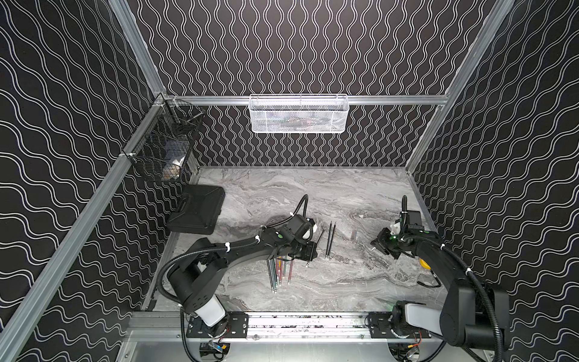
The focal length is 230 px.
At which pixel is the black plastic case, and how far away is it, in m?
(200, 205), 1.005 m
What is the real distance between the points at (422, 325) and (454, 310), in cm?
18.5
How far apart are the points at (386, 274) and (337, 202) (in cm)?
37.7
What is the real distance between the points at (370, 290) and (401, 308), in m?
0.165
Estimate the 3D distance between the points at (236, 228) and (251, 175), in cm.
32.5
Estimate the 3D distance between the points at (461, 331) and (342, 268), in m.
0.487
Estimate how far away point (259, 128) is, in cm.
91.9
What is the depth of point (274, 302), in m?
0.812
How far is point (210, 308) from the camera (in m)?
0.571
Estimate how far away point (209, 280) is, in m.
0.442
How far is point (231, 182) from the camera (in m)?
1.165
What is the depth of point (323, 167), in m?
1.283
